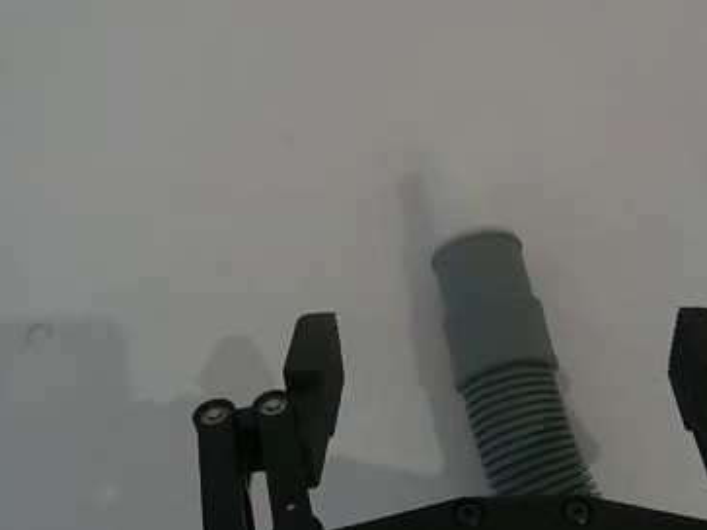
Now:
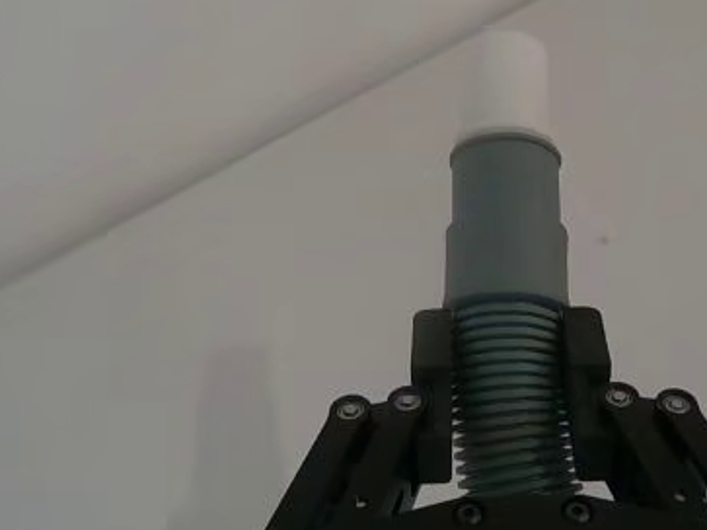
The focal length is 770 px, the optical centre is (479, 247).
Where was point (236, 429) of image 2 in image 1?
[195, 29]
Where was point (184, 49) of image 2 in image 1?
out of view
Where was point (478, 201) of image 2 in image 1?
moved
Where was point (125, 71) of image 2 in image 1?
out of view
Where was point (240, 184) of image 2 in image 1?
out of view
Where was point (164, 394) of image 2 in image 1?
out of view
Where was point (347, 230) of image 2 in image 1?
out of view
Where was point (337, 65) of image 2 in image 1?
out of view
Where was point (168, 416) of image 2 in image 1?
out of view
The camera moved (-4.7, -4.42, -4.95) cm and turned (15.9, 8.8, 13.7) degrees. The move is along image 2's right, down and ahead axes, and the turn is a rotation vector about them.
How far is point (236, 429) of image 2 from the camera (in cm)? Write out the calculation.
In image 1: (195, 29)
Lens distortion: small
Without the rotation = (195, 29) rotated by (-15.9, -8.8, -13.7) degrees = (41, 329)
Shift in x = 41 - 236 = -195 px
Pixels from centre = 41 - 479 = -438 px
Depth = (focal length * move right - pixels from centre * move ahead) / shift = (770 * (-4.7) - (-438) * (-4.95)) / (-195) = (-3619 - 2168.1) / (-195) = -5787.1 / (-195) = 29.7 cm
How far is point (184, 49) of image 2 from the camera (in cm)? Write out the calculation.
In image 1: out of view, so can't triangulate
Estimated depth ≈ 35.1 cm
